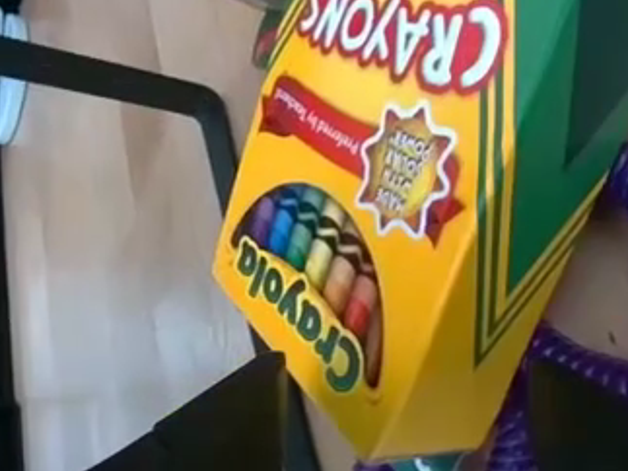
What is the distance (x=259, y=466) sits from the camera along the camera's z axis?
83mm

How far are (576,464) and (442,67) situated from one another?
2.45 inches

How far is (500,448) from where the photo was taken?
11.6cm

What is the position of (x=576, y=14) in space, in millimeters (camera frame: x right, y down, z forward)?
(36, -30, 85)

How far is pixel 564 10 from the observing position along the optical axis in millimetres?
85

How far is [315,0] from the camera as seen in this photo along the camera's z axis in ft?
0.419

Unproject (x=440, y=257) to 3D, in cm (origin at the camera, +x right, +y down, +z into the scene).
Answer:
(1.9, 0.3, 9.4)

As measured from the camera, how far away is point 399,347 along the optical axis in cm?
9.7

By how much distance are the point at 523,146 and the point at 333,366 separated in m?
0.048

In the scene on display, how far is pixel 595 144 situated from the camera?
0.095 metres

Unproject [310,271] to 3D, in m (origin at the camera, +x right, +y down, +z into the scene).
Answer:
(-0.001, 0.007, 0.116)

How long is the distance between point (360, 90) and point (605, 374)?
65 mm

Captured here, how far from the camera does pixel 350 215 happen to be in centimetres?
11.0

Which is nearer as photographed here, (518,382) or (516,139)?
(516,139)

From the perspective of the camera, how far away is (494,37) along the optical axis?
0.092 metres

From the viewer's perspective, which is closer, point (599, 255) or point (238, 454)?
point (238, 454)

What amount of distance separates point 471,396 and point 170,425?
0.050 m

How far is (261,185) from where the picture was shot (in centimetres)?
13.1

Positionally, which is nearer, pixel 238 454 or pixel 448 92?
pixel 238 454

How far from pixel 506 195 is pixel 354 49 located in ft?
0.141

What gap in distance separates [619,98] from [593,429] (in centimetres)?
4.9
